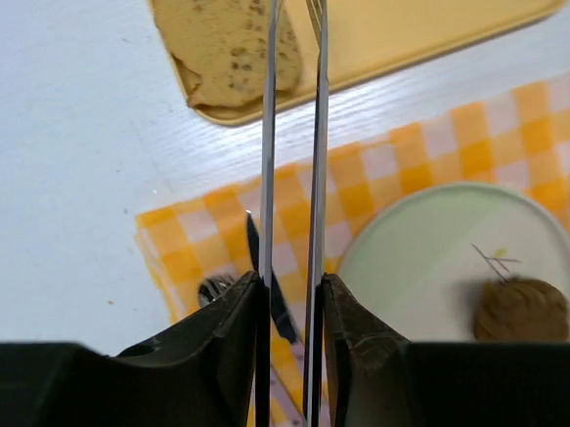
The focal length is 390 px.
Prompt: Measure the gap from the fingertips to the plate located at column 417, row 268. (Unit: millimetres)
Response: Approx. 196 millimeters.

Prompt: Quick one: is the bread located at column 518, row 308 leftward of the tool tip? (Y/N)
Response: N.

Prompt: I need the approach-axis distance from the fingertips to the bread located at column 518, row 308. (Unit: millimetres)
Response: Approx. 53 millimeters.

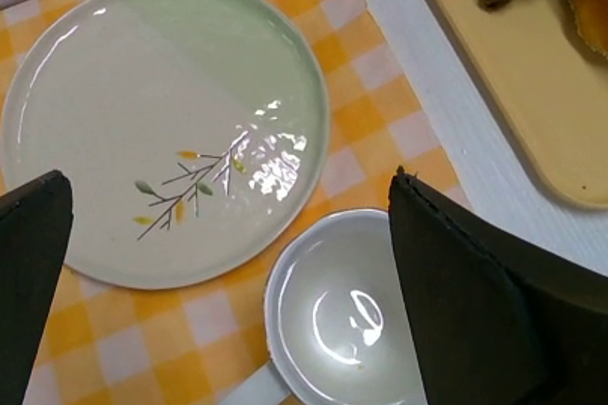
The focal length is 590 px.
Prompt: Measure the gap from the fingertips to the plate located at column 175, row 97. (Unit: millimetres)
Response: Approx. 244 millimeters.

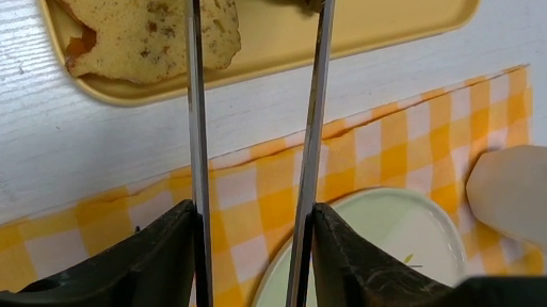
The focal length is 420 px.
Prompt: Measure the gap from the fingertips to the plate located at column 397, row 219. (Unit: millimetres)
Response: Approx. 200 millimeters.

